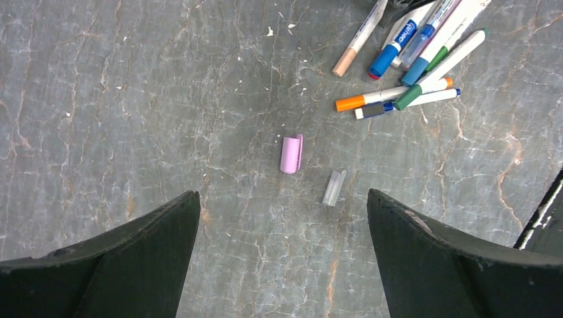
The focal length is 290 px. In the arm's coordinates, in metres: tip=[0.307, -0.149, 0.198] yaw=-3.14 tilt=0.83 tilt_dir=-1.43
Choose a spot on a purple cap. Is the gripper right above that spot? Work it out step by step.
Purple cap: at (292, 147)
Spot straight below the gripper: (307, 165)
Offset right in the image ≈ -0.015 m
Offset up in the image ≈ 0.022 m
Image right, in the arm's axes = (cos(yaw), sin(yaw)) = (cos(-3.14), sin(-3.14)) = (-1.000, -0.002)
Image up, in the arm's axes = (-sin(yaw), cos(yaw)) = (0.002, -1.000)
Move = offset right × image right + offset up × image up = -0.015 × (-1.000, -0.002) + 0.022 × (0.002, -1.000) = (0.015, -0.022) m
New position = tip + move = (0.307, -0.149) + (0.015, -0.022) = (0.322, -0.171) m
Distance to move = √(0.015² + (-0.022)²) = 0.027 m
Lined up (within 0.02 m)? 0.027 ≥ 0.02, so no
